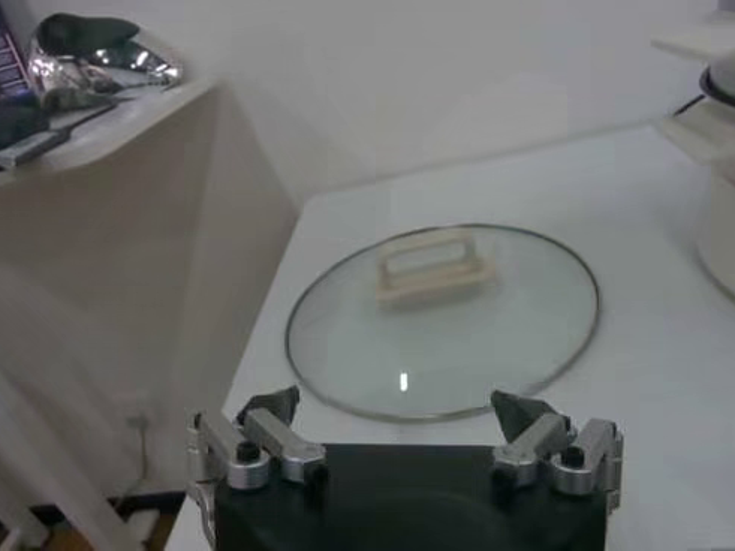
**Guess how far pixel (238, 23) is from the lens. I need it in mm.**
approx. 657 mm

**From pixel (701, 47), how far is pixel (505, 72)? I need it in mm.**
approx. 423 mm

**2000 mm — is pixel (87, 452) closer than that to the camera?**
yes

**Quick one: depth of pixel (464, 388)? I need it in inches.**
approx. 14.2 in

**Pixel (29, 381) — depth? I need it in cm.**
approx. 104.5 cm

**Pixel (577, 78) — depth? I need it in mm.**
approx. 667 mm

